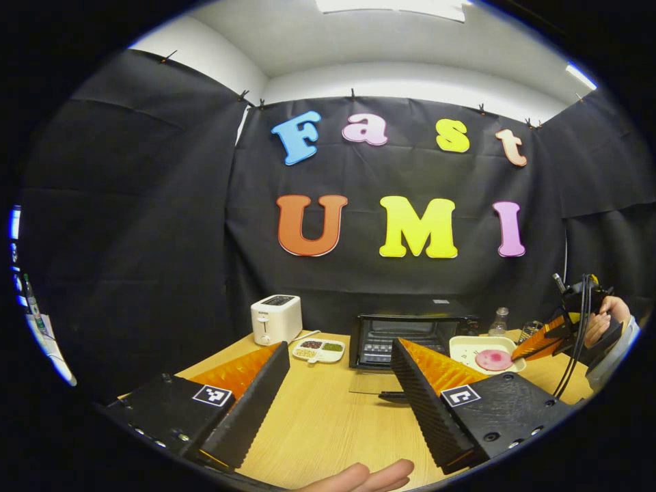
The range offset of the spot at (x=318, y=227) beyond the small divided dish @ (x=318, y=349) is 31.8 centimetres.
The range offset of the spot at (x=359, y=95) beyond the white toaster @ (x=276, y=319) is 33.6 centimetres.
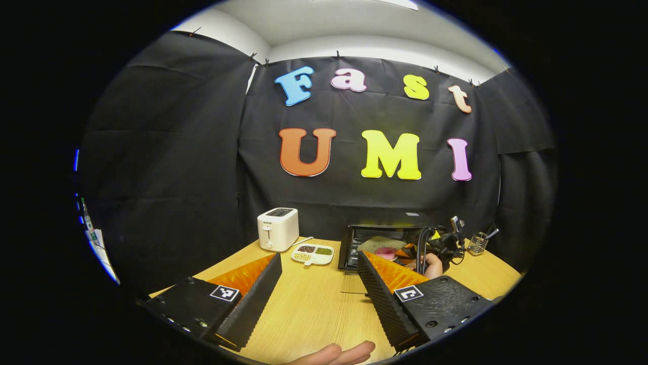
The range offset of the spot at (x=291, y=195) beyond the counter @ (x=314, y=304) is 55.8 centimetres.
